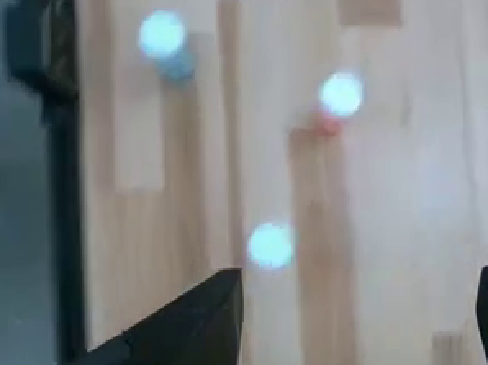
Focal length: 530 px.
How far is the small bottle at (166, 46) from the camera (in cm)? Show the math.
Physical size ~ 2.7 cm
Endpoints: (142, 53), (187, 42)
Size in the image = sqrt((187 - 142)**2 + (53 - 42)**2) = 46 px
Distance from the camera = focal length * physical size / size in the image = 530 * 2.7 / 46 = 31.1 cm
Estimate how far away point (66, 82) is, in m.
0.356
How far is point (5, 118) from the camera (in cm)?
113.7
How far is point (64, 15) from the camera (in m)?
0.361
